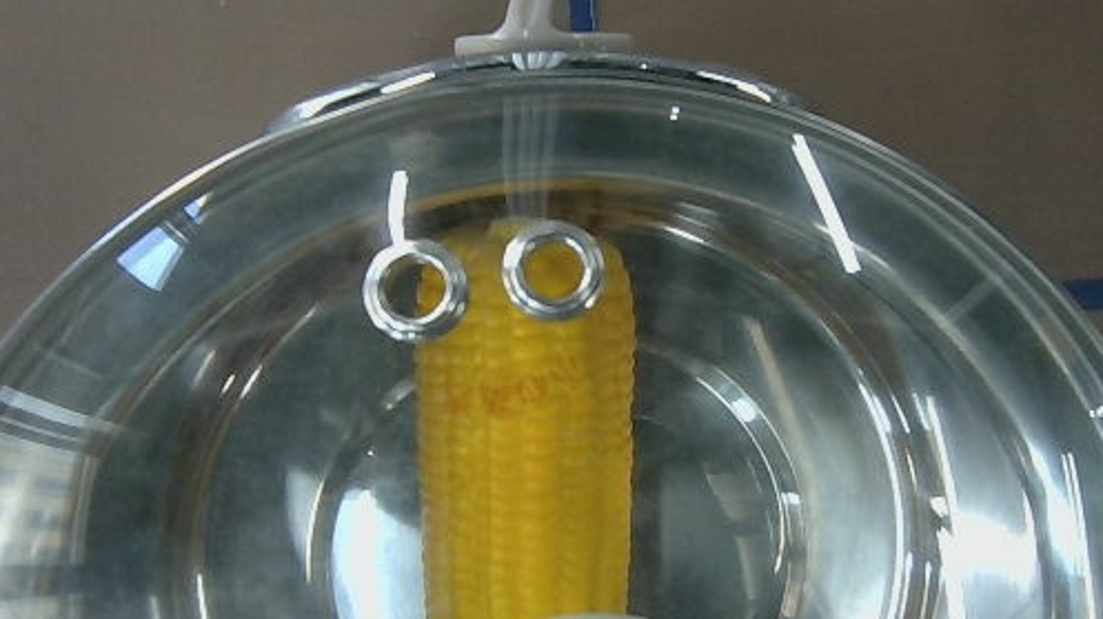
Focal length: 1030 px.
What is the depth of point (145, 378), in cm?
19.4
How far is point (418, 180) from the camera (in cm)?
19.0
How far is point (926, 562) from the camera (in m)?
0.258
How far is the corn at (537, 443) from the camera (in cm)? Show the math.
Actual span ≈ 4.9 cm
Edge pixels: (420, 443), (631, 443)
Span in pixels = 631 - 420 = 211 px
Distance from the camera = focal length · actual span / span in pixels = 1030 · 4.9 / 211 = 23.9 cm
